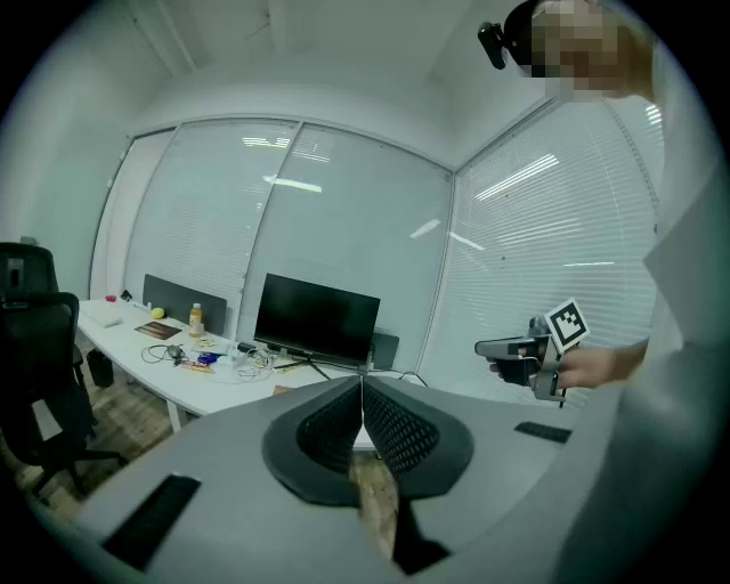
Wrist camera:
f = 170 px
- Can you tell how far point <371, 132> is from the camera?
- 102.3 cm
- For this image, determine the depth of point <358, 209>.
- 105.3 cm
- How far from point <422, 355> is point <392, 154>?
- 152.0 cm
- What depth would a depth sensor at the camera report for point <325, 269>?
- 102.2 cm
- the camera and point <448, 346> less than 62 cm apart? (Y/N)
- N
